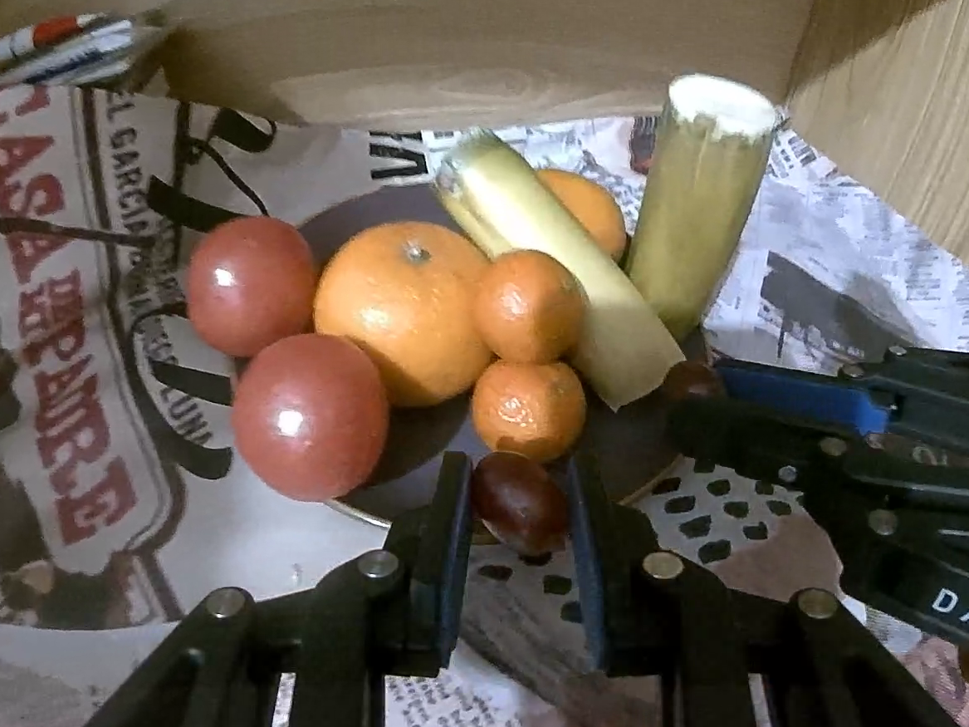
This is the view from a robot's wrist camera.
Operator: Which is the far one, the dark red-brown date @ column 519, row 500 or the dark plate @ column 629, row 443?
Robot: the dark plate
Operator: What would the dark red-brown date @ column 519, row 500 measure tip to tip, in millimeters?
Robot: 28 mm
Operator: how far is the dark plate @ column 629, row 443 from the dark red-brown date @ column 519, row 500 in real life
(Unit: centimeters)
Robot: 7.3 cm
